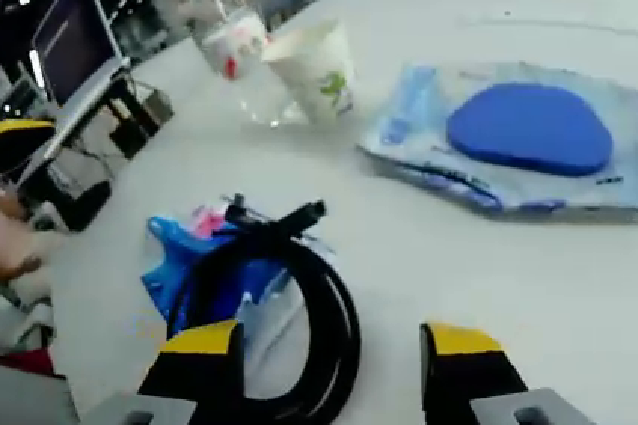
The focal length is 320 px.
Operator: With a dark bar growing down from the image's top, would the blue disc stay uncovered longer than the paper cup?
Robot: Yes.
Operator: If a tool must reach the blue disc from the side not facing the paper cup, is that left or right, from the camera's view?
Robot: Right.
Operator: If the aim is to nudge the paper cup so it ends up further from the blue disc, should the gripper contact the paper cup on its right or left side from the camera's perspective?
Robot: Right.
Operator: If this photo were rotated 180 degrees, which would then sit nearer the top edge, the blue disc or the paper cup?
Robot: The blue disc.
